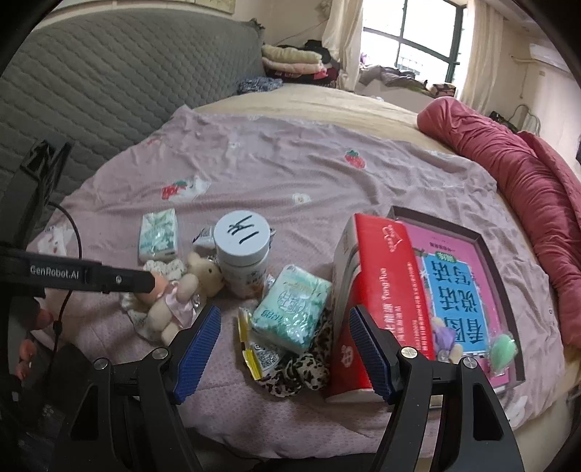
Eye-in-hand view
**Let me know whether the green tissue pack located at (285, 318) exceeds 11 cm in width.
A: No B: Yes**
A

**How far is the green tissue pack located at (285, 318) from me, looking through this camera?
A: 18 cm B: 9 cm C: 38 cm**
A

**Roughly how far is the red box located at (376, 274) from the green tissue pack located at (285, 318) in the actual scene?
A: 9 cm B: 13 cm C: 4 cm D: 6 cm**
A

